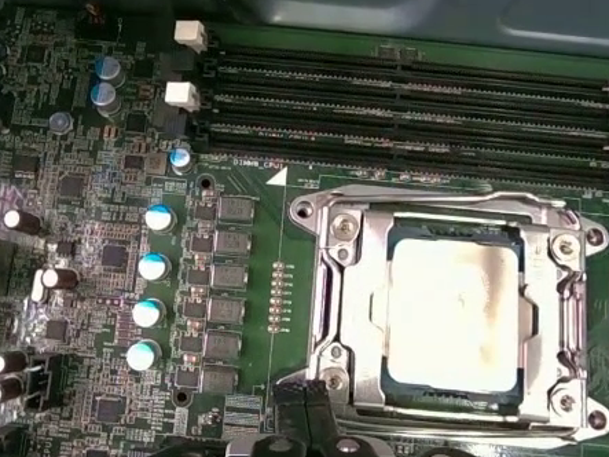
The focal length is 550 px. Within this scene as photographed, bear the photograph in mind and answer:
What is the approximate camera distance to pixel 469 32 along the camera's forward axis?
0.183 meters

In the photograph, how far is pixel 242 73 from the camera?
0.176 meters

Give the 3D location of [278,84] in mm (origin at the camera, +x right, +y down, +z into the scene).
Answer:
(-9, -47, 177)

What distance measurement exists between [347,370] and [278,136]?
76 millimetres

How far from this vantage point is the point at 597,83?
185 millimetres

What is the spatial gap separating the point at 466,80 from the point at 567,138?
0.124ft

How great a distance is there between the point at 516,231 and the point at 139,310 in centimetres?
11.8

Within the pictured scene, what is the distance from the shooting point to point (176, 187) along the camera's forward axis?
0.173 meters

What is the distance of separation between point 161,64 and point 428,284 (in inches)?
4.34

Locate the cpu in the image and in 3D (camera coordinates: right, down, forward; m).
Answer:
[451, 317], at (0.043, 0.026, 0.167)

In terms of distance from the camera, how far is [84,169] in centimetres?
17.1

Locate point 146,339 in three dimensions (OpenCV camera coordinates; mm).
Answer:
(-48, 34, 165)

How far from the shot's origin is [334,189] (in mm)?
176

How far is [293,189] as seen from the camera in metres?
0.176

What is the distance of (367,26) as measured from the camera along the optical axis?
18.5 centimetres
